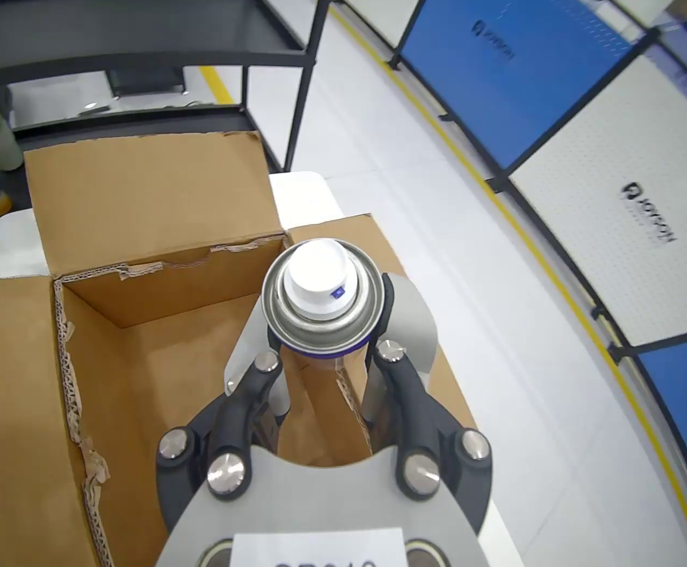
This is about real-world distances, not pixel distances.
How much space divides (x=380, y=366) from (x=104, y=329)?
36.3 cm

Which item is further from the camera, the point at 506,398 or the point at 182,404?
the point at 506,398

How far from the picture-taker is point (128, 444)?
10.39 inches

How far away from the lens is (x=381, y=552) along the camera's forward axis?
1.89 inches

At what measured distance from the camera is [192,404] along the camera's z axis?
0.345 meters

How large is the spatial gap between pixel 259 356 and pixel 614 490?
217.9cm

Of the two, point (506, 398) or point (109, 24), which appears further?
point (506, 398)

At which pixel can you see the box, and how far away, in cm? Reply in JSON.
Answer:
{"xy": [149, 214], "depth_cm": 25.7}

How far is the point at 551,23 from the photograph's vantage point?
1.387 m

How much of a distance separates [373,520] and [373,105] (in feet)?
7.797

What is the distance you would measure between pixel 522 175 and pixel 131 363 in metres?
2.382

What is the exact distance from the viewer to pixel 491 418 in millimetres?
1214

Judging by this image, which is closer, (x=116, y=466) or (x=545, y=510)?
(x=116, y=466)

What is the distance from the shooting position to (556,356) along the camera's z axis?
151.6 centimetres

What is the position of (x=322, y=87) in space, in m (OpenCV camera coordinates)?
(-0.155, -1.412, 1.854)

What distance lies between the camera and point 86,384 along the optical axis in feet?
0.729

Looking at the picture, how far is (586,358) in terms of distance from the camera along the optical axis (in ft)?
5.215

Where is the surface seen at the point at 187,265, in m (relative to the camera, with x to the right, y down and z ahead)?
(-0.178, -0.017, 0.293)
